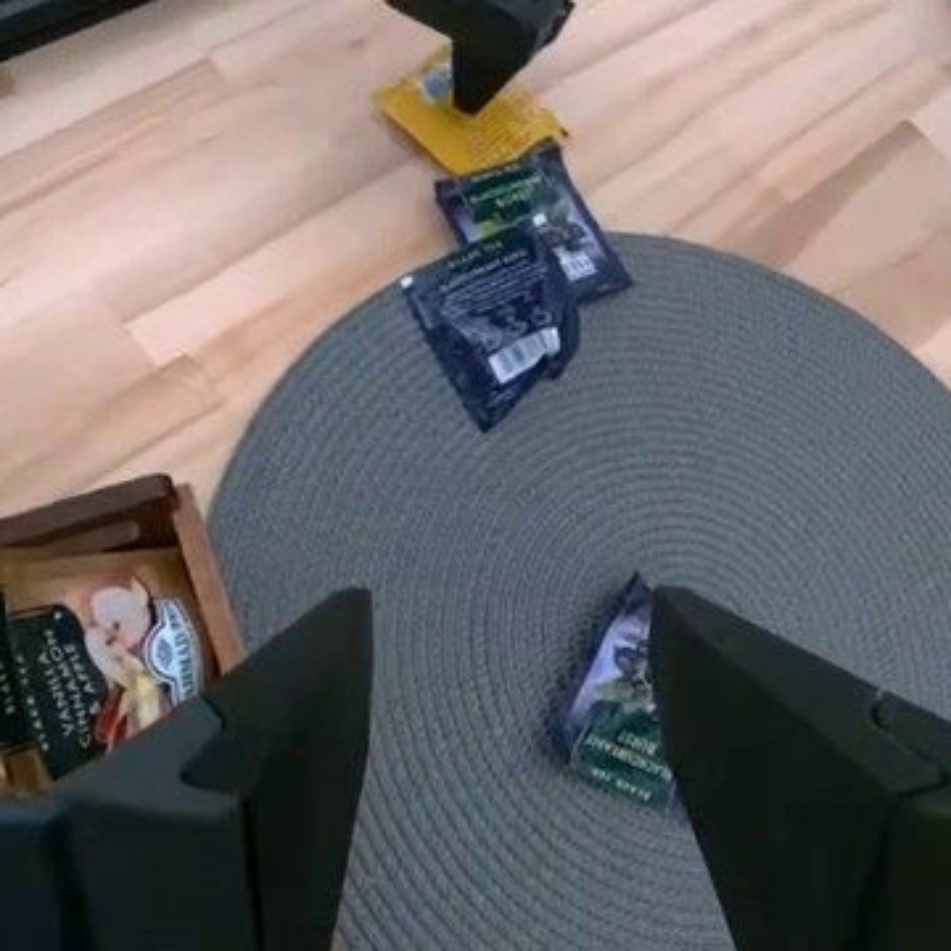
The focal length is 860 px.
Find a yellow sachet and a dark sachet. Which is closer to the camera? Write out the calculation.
Yellow sachet: at (479, 141), depth ≈ 38.9 cm
Dark sachet: at (492, 302), depth ≈ 34.7 cm
Compare the depths: 34.7 < 38.9
Answer: dark sachet
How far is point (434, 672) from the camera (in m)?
0.308
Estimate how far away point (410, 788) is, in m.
0.293
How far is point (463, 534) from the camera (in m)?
0.328
